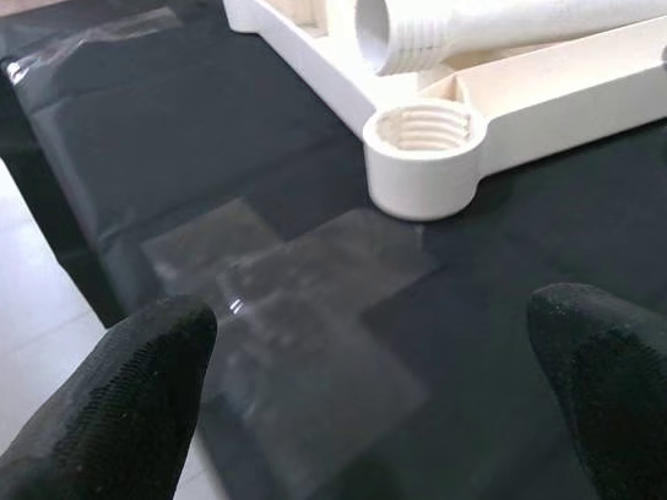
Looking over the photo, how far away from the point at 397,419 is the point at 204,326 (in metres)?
0.093

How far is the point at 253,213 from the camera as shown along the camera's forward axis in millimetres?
248

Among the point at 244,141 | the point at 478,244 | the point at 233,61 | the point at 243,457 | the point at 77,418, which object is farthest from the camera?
the point at 233,61

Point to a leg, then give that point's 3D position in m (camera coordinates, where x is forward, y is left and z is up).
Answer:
(390, 22), at (0.239, -0.028, 0.109)

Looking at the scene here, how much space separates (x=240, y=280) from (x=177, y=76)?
0.236m

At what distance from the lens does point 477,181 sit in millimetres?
229

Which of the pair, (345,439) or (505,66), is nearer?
(345,439)

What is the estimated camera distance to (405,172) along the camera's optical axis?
0.711ft

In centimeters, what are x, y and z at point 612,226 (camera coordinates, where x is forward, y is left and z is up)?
(22.0, -12.4, 1.1)

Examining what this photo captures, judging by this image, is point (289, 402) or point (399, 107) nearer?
point (289, 402)

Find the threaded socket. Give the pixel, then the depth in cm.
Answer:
(426, 156), 20.9 cm

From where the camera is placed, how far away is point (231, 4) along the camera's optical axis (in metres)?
0.440

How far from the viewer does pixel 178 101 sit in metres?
0.353

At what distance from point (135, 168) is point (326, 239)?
13.3cm

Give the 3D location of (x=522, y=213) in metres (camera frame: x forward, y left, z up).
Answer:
(0.230, -0.088, 0.017)

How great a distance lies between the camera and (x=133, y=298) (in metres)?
0.222

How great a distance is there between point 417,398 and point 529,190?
0.417ft

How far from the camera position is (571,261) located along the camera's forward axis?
207 mm

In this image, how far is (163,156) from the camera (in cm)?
29.8
